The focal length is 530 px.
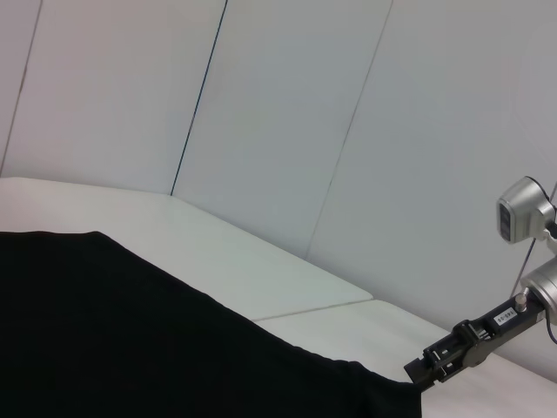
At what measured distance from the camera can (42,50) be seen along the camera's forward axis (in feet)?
2.999

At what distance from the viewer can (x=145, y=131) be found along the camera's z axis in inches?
43.99

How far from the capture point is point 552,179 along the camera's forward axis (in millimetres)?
824

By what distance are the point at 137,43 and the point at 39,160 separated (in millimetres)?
293

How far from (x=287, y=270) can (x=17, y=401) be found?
596mm

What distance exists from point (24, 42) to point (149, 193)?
39.0 cm

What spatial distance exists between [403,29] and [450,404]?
0.654 metres

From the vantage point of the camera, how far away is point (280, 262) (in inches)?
37.65

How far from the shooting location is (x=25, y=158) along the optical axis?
955mm

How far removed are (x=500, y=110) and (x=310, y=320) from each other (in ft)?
1.549

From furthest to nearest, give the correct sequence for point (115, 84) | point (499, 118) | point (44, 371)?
1. point (115, 84)
2. point (499, 118)
3. point (44, 371)

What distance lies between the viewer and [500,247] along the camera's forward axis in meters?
0.859

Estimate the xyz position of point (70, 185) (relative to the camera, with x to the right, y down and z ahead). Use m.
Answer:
(-0.378, -0.051, 1.003)

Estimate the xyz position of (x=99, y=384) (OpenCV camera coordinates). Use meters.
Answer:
(-0.132, 0.131, 0.408)

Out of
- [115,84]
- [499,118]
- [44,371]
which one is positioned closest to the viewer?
[44,371]

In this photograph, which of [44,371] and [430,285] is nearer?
[44,371]

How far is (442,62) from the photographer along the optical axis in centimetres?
92.0

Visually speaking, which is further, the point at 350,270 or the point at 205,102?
the point at 205,102

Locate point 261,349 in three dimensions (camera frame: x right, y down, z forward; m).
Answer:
(-0.012, 0.144, 0.556)

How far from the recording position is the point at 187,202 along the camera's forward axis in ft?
3.922

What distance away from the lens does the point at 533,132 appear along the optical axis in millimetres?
841

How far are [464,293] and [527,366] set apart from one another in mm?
142

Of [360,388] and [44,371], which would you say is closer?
[44,371]
